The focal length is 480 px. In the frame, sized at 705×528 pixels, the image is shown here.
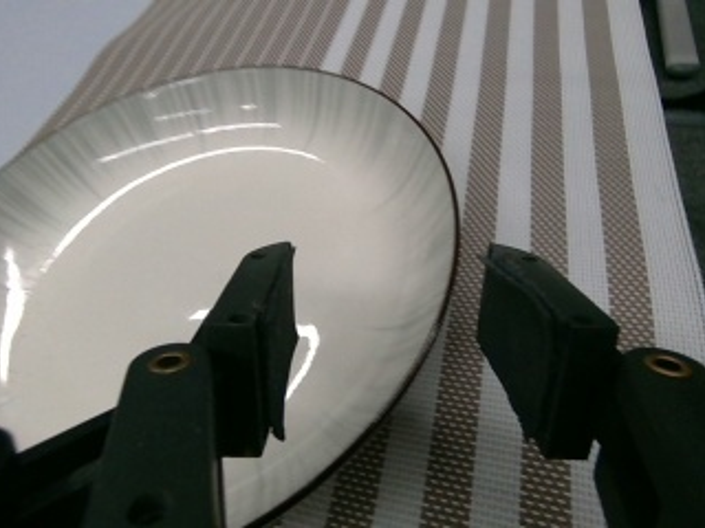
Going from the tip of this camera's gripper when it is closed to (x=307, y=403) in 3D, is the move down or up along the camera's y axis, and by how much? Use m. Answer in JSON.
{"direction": "down", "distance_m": 0.034}

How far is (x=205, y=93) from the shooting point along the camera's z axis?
0.701 ft

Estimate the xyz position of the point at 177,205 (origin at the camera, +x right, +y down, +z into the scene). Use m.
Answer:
(-0.073, -0.024, 0.198)

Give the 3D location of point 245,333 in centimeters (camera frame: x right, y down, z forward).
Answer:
(-1.6, 1.0, 7.2)

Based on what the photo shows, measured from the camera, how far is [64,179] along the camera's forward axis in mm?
206

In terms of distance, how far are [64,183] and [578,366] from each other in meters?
0.21

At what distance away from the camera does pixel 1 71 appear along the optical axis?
0.31 meters

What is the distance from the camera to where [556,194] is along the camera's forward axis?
16.7 cm

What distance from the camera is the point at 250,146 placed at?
212 mm

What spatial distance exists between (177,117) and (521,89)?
0.15 m

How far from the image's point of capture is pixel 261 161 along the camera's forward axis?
204 mm

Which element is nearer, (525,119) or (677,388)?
(677,388)

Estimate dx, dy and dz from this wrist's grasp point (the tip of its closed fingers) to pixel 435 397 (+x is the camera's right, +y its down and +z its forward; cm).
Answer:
(1.5, 3.1, 2.1)

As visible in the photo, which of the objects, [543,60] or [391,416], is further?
[543,60]

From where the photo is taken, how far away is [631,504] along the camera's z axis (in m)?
0.06

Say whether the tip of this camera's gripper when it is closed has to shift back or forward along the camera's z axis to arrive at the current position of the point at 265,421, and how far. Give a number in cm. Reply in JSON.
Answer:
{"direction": "back", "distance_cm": 3.5}

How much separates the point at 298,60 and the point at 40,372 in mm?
184

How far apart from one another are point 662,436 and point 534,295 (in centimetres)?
3.0

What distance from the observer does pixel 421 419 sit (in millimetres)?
130

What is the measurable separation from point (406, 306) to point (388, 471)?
0.05 meters

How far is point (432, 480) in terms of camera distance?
0.12m

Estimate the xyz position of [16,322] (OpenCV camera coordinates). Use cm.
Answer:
(-12.5, 2.2, 17.6)

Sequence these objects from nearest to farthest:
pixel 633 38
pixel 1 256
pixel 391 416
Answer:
1. pixel 391 416
2. pixel 1 256
3. pixel 633 38

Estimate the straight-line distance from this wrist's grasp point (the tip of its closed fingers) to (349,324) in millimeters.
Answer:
41

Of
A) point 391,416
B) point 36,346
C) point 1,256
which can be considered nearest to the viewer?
point 391,416

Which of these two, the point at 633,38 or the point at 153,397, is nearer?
the point at 153,397

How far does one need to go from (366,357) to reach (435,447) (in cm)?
3.2
